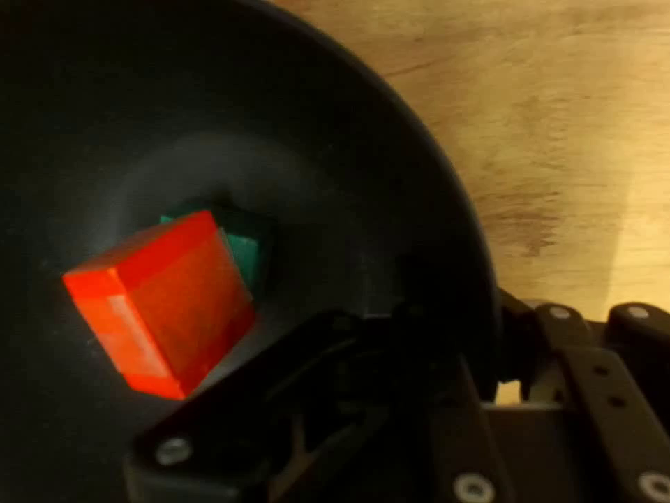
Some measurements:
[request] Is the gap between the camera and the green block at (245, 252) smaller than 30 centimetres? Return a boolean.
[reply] true
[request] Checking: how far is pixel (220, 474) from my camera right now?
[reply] Depth: 8.4 centimetres.
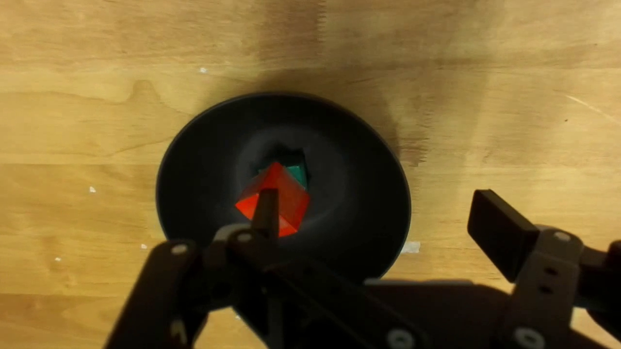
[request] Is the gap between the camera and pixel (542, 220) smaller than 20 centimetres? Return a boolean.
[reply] false
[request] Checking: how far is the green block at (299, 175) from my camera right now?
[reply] Depth: 28.5 centimetres.
